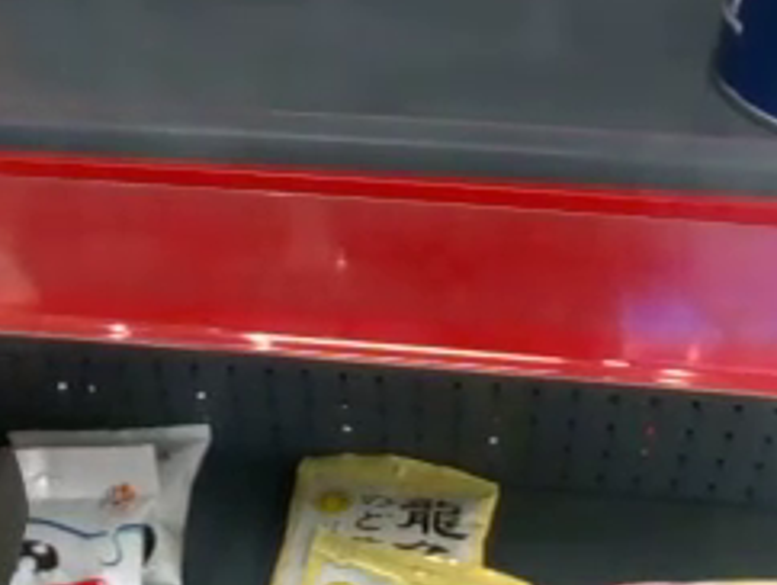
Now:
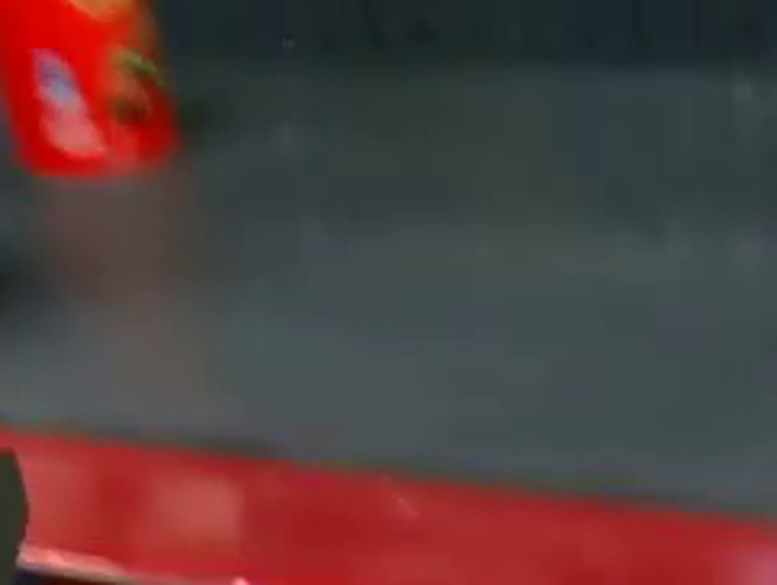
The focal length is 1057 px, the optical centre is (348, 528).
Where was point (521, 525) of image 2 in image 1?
[384, 206]
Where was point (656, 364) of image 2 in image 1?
[536, 39]
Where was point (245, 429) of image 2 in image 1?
[38, 117]
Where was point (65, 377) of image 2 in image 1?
out of view
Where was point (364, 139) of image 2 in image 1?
out of view
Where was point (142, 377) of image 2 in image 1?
out of view
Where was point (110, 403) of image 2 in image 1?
out of view
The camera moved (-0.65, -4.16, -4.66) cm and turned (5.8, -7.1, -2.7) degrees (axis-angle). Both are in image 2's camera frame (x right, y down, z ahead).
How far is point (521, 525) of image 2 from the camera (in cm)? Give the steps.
Same point in image 1: (384, 206)
Lens distortion: small
With the camera's turn undone = (384, 206) rotated by (-5.8, 7.1, 2.7) degrees = (526, 322)
Parallax in y = 322 - 525 = -203 px
Pixels from centre = 322 - 528 = -206 px
Depth = (focal length · move down - pixels from centre · move ahead) / parallax = (1057 · (-4.16) - (-206) · (-4.66)) / (-203) = (-4397.12 - 959.96) / (-203) = -5357.08 / (-203) = 26.4 cm
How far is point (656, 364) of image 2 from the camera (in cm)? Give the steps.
Same point in image 1: (536, 39)
Lens distortion: small
With the camera's turn undone = (536, 39) rotated by (-5.8, 7.1, 2.7) degrees = (685, 163)
Parallax in y = 163 - 364 = -201 px
Pixels from centre = 163 - 528 = -365 px
Depth = (focal length · move down - pixels from centre · move ahead) / parallax = (1057 · (-4.16) - (-365) · (-4.66)) / (-201) = (-4397.12 - 1700.9) / (-201) = -6098.02 / (-201) = 30.3 cm
